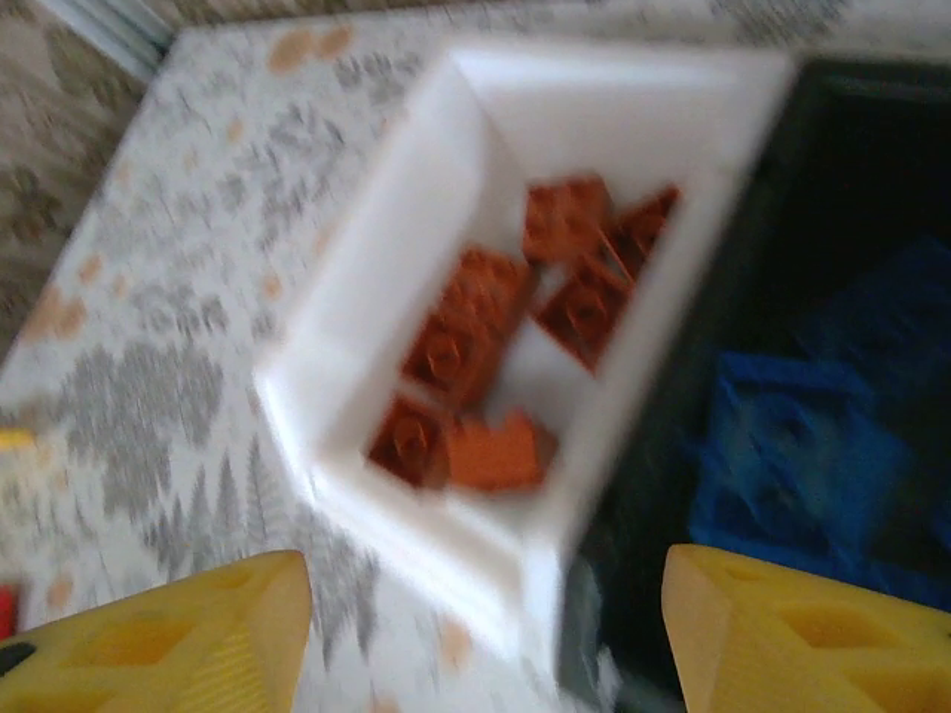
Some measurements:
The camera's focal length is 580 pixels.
The scene depth at the orange-brown lego at (510, 456) is 8 inches.
